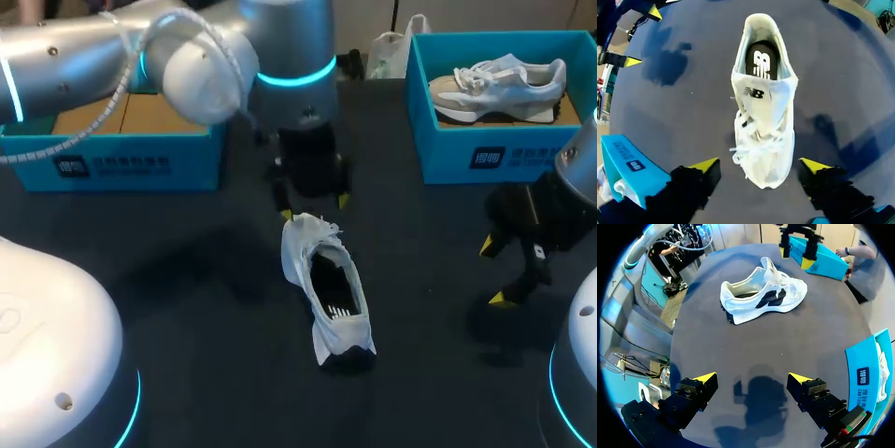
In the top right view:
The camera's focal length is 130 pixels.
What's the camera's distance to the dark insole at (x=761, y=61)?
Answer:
About 21.4 centimetres.
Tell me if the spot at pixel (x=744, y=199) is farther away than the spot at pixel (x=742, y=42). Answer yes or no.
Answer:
Yes.
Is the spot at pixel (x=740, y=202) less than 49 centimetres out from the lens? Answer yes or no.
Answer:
Yes.
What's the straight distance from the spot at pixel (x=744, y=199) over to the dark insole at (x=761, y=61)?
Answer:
Around 29.9 centimetres.
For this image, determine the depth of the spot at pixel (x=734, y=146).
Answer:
25.8 centimetres.
